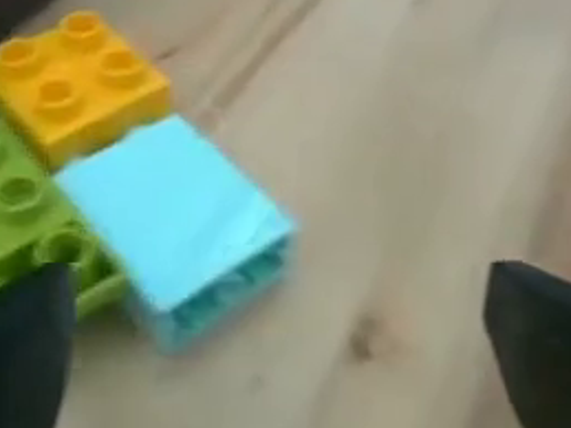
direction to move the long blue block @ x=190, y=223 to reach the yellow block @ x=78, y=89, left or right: left
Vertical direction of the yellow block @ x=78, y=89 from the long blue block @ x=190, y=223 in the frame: up
